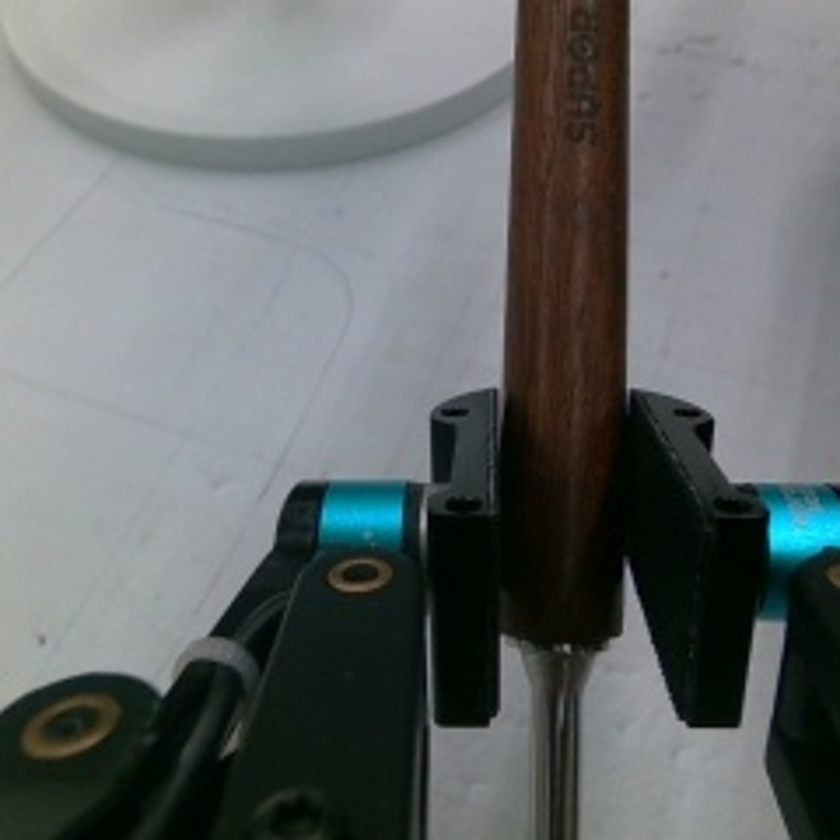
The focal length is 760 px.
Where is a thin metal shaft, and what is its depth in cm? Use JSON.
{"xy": [558, 663], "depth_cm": 8.8}
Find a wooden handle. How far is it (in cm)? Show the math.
Position in the image: (568, 134)
Endpoints: (507, 320), (623, 322)
Size in pixels = √((623 - 507)² + (322 - 320)²) = 116 px
Physical size ≈ 1.4 cm
Depth = focal length × physical size / size in pixels = 760 × 1.4 / 116 = 9.2 cm
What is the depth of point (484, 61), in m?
0.251
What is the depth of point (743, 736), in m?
0.151
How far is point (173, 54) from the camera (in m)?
0.252
